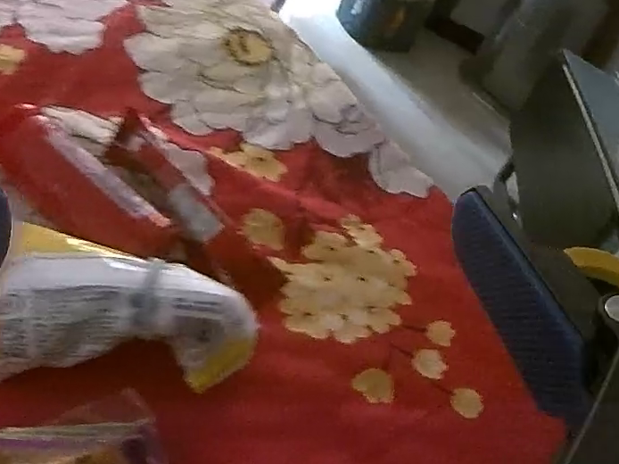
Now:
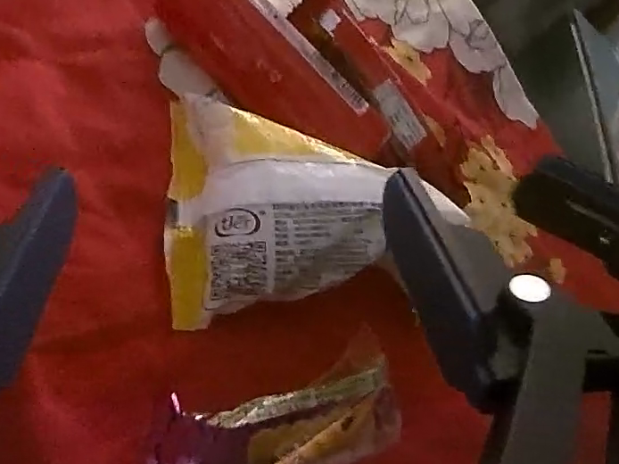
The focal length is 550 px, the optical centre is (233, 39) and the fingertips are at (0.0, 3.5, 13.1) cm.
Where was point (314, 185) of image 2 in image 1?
[62, 274]
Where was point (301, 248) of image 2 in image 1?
[52, 322]
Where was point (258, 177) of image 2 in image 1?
[26, 271]
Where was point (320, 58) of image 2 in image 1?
[111, 176]
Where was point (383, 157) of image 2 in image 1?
[161, 251]
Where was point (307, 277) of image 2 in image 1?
[66, 346]
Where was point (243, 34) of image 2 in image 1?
[42, 166]
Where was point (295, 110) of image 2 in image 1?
[78, 219]
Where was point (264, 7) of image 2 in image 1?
[69, 142]
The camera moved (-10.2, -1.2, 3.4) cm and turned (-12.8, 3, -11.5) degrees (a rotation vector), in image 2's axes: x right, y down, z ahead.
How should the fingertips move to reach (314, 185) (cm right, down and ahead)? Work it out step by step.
Same point in image 1: (62, 274)
Lens distortion: too large to triangulate
Depth ≈ 14.7 cm
Right of the camera = (x − centre x) × depth / focal length = (314 − 233) × 14.7 / 550 = 2.2 cm
Down from the camera = (y − centre y) × depth / focal length = (185 − 39) × 14.7 / 550 = 3.9 cm
Offset = (right, down, depth) − fingertips = (2.2, 3.9, 14.7) − (0.0, 3.5, 13.1) = (2.2, 0.4, 1.6) cm
Is that point where the fingertips would close? maybe
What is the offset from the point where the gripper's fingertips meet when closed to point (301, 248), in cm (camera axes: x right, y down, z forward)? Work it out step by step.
Same point in image 1: (52, 322)
Lens distortion: too large to triangulate
Depth ≈ 13.9 cm
Right of the camera ≈ 1.8 cm
Down from the camera ≈ 5.6 cm
Offset = (right, down, depth) − fingertips = (1.8, 5.6, 13.9) − (0.0, 3.5, 13.1) = (1.8, 2.1, 0.8) cm
Is that point where the fingertips would close? no
